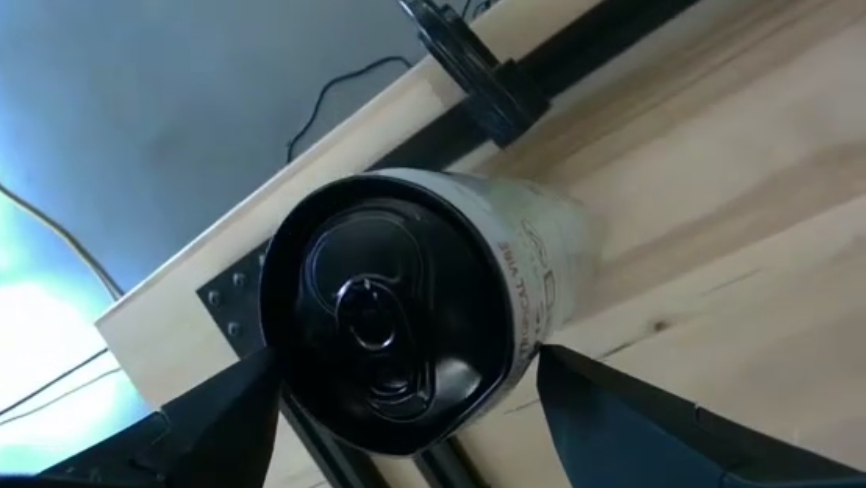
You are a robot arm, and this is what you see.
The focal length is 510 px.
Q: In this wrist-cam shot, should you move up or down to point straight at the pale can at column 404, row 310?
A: up
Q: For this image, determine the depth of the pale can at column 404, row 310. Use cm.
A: around 9.6 cm
